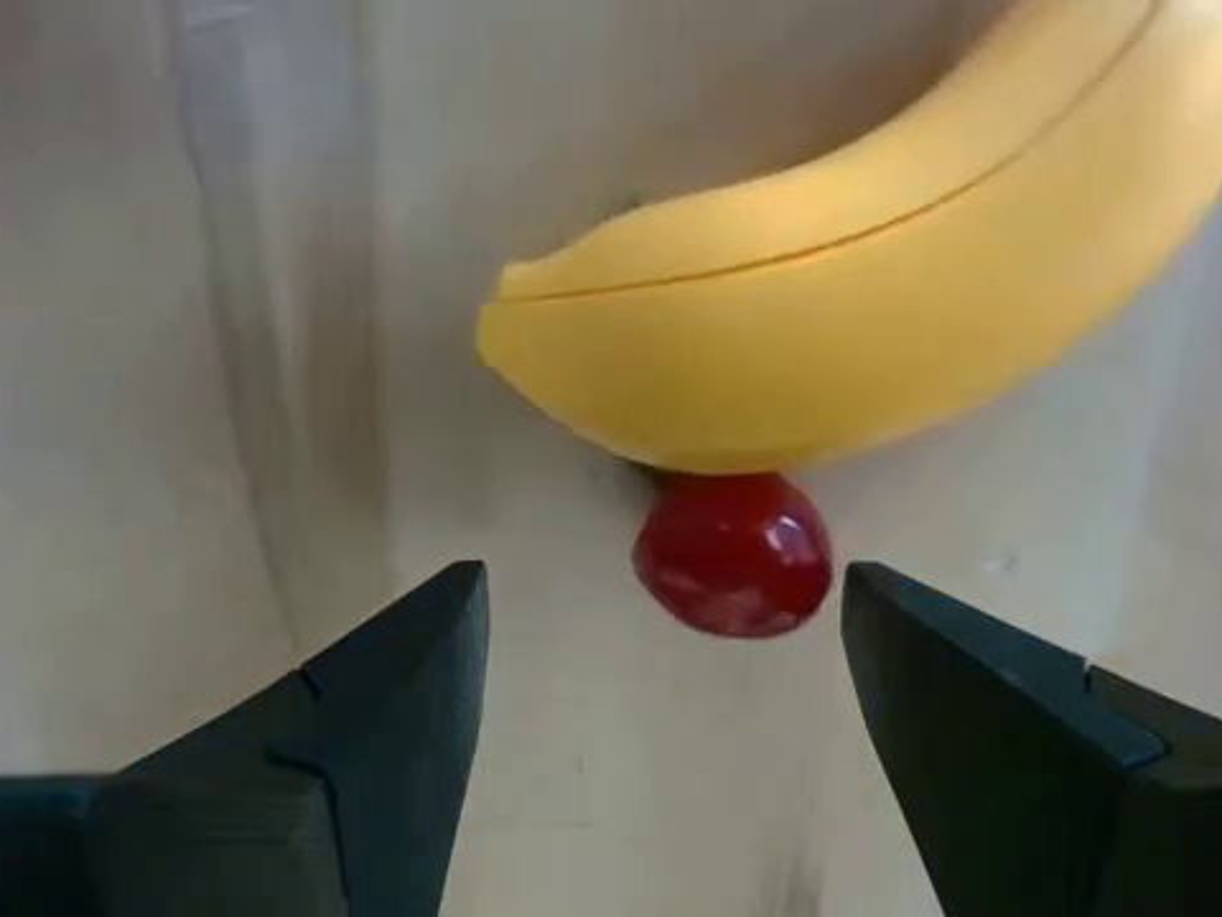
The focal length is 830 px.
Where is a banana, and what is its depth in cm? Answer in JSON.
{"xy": [808, 306], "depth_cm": 8.6}
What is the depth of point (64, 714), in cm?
12.8
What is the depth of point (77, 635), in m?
0.124
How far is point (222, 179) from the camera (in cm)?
10.3
